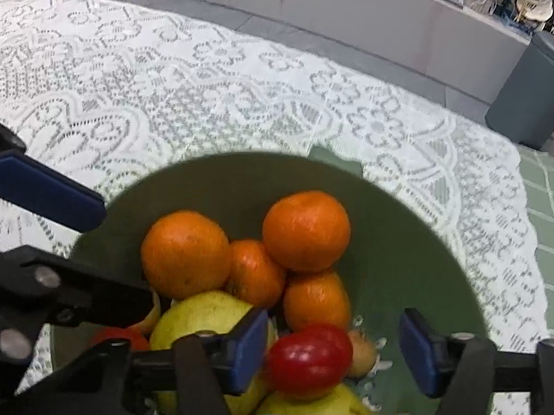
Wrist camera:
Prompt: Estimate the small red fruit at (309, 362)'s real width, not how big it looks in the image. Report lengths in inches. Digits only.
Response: 1.6

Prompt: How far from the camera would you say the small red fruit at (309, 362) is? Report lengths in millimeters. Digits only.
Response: 162

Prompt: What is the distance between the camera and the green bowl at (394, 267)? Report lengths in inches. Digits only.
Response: 9.2

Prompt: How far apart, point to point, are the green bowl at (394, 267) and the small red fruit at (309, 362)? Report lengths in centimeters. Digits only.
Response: 9.0

